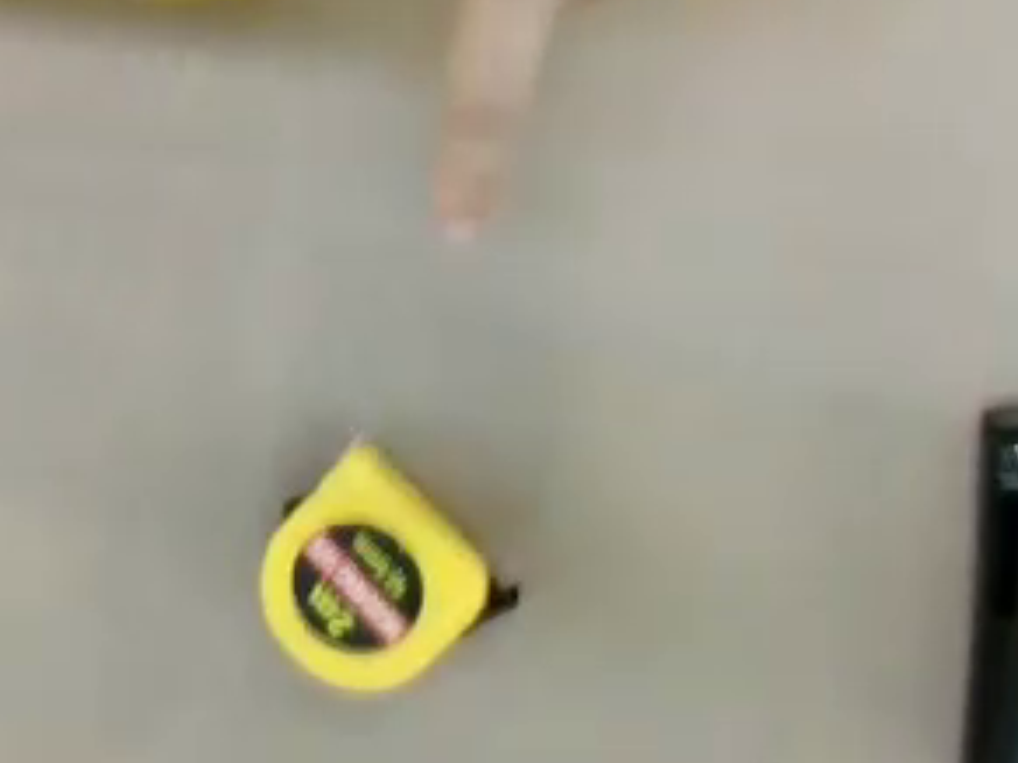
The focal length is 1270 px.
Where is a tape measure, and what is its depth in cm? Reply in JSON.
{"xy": [372, 586], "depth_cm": 35.9}
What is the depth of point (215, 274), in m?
0.376
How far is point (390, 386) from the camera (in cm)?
37.4
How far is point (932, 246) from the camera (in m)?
0.350
